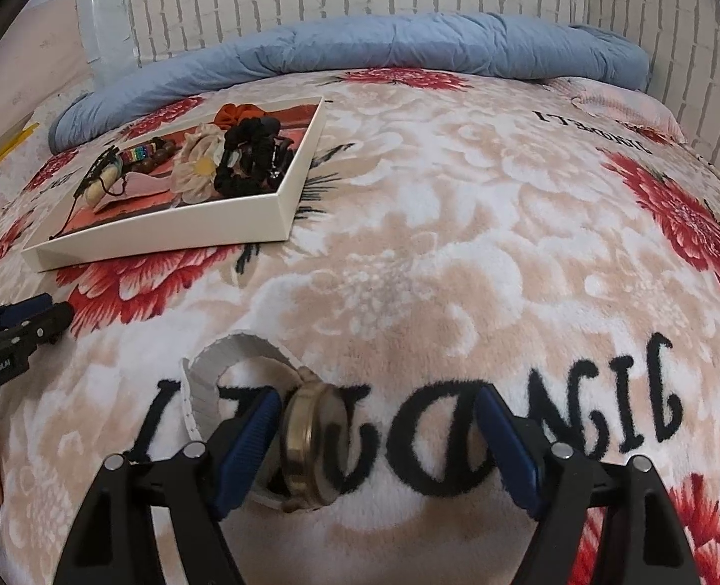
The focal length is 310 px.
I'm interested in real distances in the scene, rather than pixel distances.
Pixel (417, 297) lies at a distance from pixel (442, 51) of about 71cm.
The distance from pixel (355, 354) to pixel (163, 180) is 27cm.
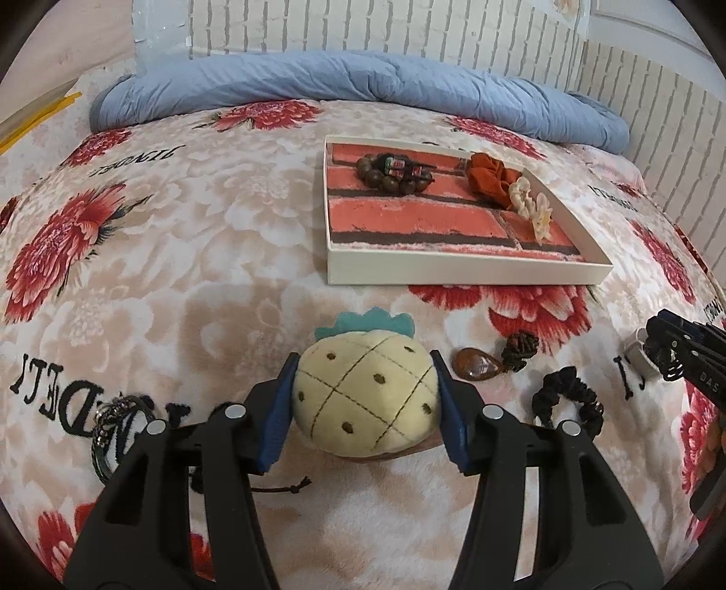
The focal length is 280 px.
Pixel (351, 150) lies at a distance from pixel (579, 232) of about 33cm.
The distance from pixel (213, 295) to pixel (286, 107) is 55cm.
